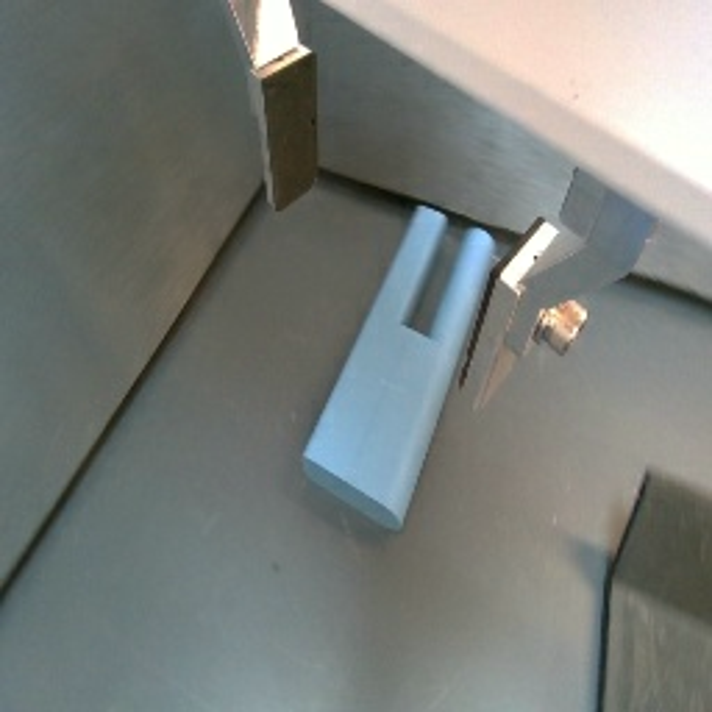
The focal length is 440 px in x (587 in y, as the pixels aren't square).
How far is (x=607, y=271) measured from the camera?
0.305ft

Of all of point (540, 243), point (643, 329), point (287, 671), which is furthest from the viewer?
point (643, 329)

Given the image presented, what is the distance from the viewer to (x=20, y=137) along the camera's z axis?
0.705 feet

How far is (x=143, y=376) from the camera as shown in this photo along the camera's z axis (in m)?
0.252

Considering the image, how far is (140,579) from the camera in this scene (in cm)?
20.2

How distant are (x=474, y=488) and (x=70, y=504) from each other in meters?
0.204

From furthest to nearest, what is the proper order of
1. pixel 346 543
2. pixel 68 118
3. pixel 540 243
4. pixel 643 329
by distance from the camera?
pixel 643 329
pixel 68 118
pixel 346 543
pixel 540 243

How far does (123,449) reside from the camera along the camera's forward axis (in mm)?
232

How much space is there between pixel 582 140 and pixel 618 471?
0.651ft

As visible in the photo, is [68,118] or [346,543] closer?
[346,543]

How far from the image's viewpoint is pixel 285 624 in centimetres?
19.2

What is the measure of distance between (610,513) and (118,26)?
0.333 m

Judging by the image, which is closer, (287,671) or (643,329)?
(287,671)

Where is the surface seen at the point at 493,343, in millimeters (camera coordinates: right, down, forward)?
(41, -3, 121)

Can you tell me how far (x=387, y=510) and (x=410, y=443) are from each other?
0.088 feet

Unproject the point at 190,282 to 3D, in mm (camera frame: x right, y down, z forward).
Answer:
(-98, -36, 271)

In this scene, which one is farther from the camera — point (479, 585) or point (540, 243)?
point (479, 585)

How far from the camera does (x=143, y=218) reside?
0.831 feet

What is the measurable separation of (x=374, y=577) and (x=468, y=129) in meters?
0.219

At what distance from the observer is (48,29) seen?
228mm

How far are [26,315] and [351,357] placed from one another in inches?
6.34

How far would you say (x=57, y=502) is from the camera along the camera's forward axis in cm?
21.3

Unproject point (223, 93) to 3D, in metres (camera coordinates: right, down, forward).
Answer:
(-0.085, -0.137, 0.298)
